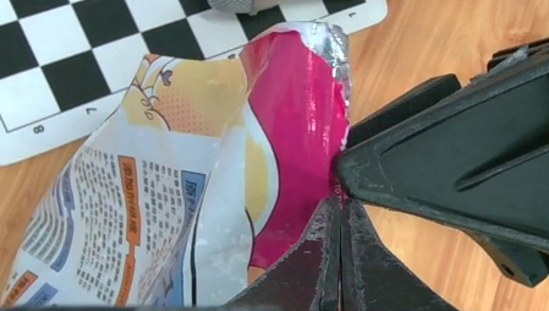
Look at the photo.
what depth is pixel <10, 104> at
A rough figure will do. Spell it out.
three hundred ninety-seven millimetres
Relative to the camera, is pixel <7, 194> nearer than pixel <473, 159>?
no
Determine whether pixel <325, 70> or pixel <99, 261> is closer to the camera.
pixel <325, 70>
How far would I have to move to get from pixel <99, 261> to pixel <473, 159> in a straight line? A rough figure will do. Spell it out.
one hundred eighty-eight millimetres
Tell me which of pixel <213, 289> and pixel <168, 134> sits nearer to the lens.
pixel <213, 289>
How far does pixel <10, 104> sit from pixel <168, 134>? A rough figure will do. Spell it out.
two hundred thirty-six millimetres
